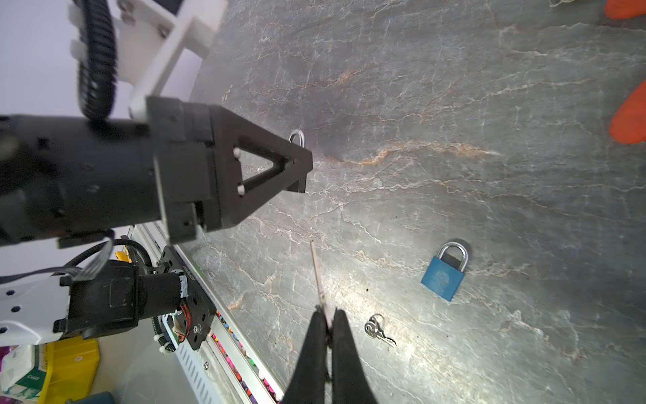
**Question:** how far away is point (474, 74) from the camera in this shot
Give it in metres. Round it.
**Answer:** The depth is 0.20m.

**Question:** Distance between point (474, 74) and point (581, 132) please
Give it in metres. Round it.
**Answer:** Estimated: 0.09m.

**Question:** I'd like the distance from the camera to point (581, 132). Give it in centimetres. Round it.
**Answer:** Point (581, 132) sits about 16cm away.

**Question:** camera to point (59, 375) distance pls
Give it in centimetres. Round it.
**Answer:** Roughly 49cm from the viewpoint.

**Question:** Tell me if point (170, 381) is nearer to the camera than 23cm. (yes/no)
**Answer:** no

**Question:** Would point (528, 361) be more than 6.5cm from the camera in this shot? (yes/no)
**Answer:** yes

